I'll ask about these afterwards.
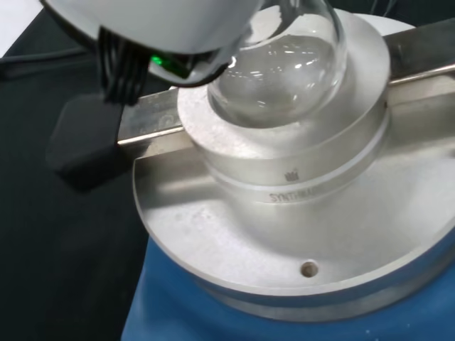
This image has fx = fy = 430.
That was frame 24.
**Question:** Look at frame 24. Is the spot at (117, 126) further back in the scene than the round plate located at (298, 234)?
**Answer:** Yes.

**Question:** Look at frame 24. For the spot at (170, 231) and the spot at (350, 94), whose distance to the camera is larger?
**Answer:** spot at (170, 231)

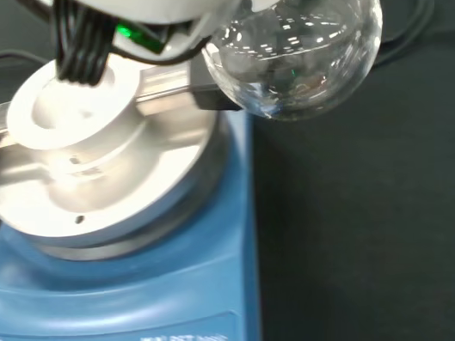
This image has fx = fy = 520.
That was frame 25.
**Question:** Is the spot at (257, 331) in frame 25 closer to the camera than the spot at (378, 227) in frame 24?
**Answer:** No.

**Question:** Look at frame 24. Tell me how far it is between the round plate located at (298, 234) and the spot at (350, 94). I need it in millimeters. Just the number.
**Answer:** 50

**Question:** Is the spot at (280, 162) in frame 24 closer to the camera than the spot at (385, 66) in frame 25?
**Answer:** Yes.

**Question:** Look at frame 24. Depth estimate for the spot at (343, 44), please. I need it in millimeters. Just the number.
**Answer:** 145

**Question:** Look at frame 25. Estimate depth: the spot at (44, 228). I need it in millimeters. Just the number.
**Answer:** 266

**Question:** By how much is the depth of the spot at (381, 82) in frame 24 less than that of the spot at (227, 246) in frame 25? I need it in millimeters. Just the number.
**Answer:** 125

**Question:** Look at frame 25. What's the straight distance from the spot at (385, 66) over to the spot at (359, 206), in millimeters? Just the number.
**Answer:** 127

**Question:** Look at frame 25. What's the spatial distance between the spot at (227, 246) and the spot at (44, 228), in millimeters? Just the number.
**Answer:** 93

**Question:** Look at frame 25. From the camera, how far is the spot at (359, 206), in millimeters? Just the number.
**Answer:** 331

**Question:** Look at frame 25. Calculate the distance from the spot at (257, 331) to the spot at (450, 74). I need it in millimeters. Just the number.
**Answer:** 235

